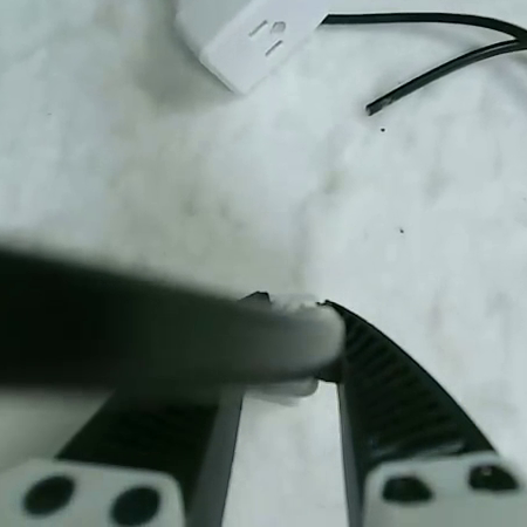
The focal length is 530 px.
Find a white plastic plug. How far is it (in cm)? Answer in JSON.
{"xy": [243, 16], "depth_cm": 15.7}
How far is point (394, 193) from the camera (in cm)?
17.5
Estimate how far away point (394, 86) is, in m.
0.185
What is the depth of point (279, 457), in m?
0.157
